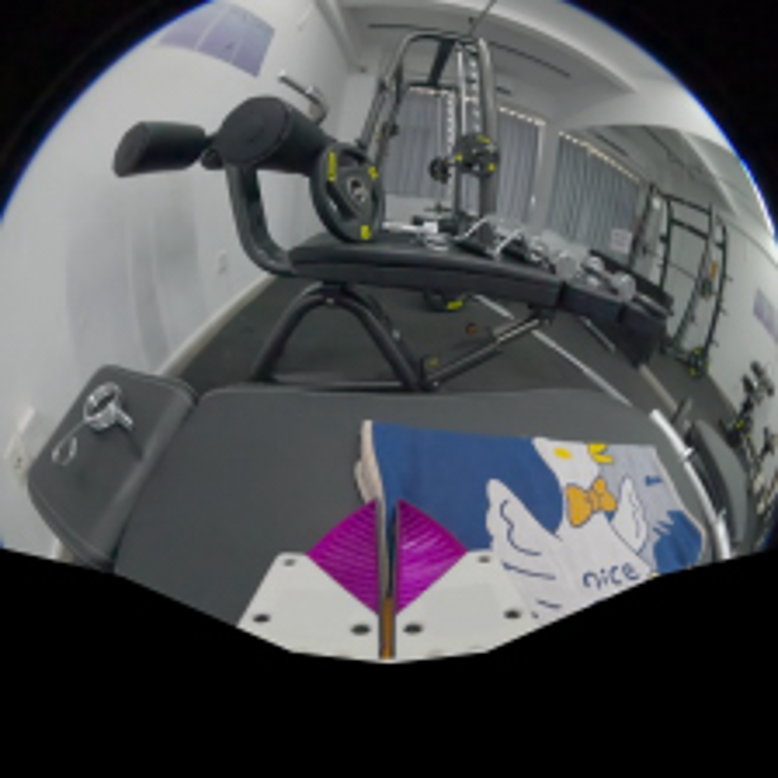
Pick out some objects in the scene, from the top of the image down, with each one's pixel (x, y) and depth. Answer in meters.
gray curtain: [421, 137]; 3.121 m
black weight plate: [477, 154]; 1.429 m
black weight plate: [439, 168]; 2.627 m
black weight plate: [349, 196]; 0.563 m
gray curtain: [592, 199]; 3.347 m
silver dumbbell: [567, 265]; 0.648 m
silver dumbbell: [619, 283]; 0.656 m
black weight bench: [547, 283]; 0.643 m
black weight plate: [442, 303]; 1.839 m
blue cartoon towel: [574, 526]; 0.192 m

